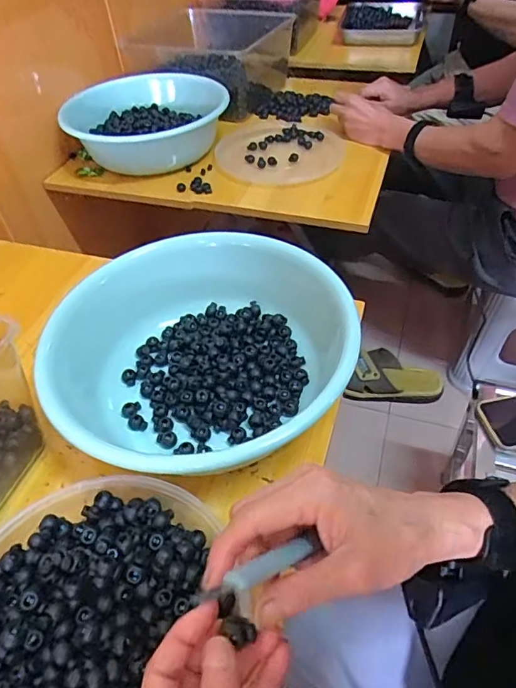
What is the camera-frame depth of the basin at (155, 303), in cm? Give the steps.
Edge pixels: (35, 352), (359, 352)
Physical size across the view ≈ 34.0 cm
Apparent size = 359 - 35 = 324 px
Focal length ≈ 490 px
Depth = focal length * physical size / apparent size = 490 * 34.0 / 324 = 51.4 cm
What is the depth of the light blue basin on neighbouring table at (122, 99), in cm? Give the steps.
Edge pixels: (57, 114), (223, 113)
Physical size across the view ≈ 31.5 cm
Apparent size = sqrt((223 - 57)^2 + (114 - 113)^2) = 166 px
Depth = focal length * physical size / apparent size = 490 * 31.5 / 166 = 93.0 cm
